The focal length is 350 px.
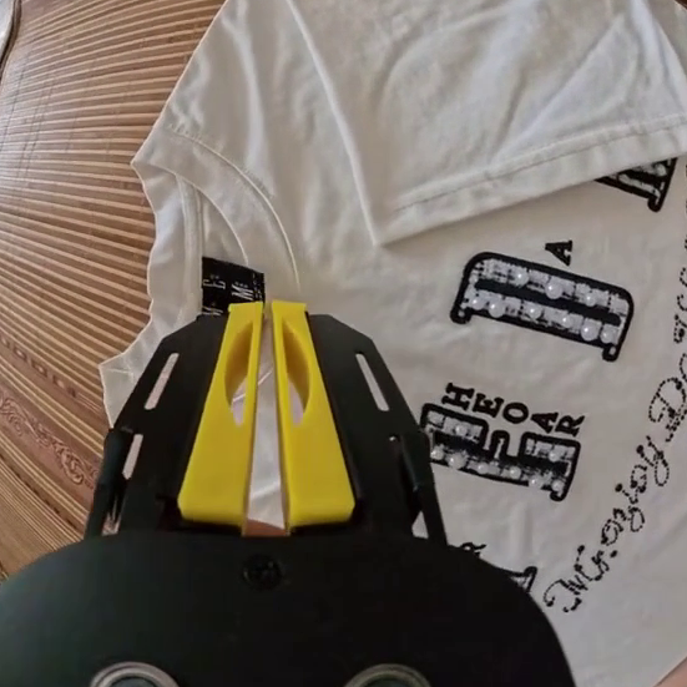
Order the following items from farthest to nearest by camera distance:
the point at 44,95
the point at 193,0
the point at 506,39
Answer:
the point at 44,95 > the point at 193,0 > the point at 506,39

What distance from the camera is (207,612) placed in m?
0.04

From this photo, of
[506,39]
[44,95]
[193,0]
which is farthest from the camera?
[44,95]

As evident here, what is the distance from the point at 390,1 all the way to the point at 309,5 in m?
0.06

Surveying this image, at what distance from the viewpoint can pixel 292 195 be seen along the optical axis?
21.4 centimetres

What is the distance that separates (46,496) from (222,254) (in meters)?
0.46

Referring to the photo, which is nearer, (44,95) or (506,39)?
(506,39)

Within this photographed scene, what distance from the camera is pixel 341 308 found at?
22.2cm

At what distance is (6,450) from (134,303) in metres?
0.41

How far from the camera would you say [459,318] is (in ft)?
0.69

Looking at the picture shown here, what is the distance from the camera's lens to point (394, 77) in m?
0.18

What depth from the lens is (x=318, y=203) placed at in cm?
21.3

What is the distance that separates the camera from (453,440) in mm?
223

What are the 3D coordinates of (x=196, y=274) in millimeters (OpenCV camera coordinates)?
(-105, -49, 235)

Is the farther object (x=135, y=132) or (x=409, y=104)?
(x=135, y=132)

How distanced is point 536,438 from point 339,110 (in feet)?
0.80

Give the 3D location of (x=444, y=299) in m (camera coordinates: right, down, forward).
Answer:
(0.061, -0.025, 0.210)

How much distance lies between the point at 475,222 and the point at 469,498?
0.17 m

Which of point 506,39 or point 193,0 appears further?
point 193,0

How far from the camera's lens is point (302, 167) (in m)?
0.21

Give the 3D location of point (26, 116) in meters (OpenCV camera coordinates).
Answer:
(-0.379, -0.281, 0.253)

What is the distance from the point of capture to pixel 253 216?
220mm

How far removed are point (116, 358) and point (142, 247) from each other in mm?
103
